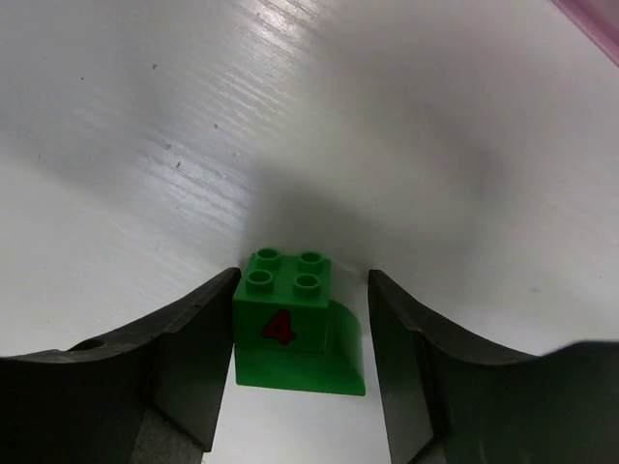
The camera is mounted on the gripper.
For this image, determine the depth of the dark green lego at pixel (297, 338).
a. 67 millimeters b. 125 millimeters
b
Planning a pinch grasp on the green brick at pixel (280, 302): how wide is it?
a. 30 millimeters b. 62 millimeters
a
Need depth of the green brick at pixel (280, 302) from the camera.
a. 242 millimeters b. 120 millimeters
b
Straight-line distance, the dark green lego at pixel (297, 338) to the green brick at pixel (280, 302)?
15 millimeters
